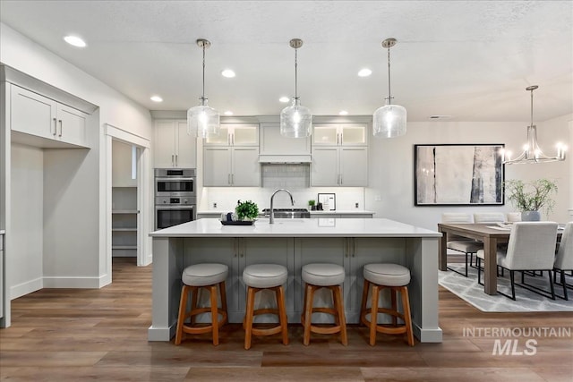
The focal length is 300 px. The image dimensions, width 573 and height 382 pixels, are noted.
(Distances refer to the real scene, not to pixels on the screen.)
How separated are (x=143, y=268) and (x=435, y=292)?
4.15m

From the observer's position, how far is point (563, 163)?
203 inches

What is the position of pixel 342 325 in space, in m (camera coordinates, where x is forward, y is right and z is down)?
(2.27, 0.43, 1.03)

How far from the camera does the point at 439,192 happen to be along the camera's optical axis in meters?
5.63

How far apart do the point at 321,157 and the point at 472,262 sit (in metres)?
3.04

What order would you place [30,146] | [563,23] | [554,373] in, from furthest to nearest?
[30,146] > [563,23] > [554,373]

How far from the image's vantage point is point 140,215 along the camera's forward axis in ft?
15.6

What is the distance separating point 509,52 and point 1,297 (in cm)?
519

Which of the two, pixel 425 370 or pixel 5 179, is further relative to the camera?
pixel 5 179

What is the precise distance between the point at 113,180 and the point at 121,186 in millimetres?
181

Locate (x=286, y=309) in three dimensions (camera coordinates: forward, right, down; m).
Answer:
(2.67, 0.00, 1.06)

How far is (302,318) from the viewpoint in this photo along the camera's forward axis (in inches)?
97.4

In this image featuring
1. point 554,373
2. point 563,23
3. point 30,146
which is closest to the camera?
point 554,373

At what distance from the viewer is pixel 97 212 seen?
3.70 meters

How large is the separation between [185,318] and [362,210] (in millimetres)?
3787

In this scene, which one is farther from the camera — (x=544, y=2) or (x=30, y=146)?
(x=30, y=146)

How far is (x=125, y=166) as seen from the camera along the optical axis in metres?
5.42

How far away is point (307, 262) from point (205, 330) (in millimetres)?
992

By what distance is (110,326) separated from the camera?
2.62 metres

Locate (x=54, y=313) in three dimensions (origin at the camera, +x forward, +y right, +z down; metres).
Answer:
(2.92, -2.28, 1.20)

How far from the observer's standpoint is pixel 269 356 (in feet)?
6.98

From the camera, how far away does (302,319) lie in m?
2.47

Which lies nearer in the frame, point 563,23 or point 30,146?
point 563,23
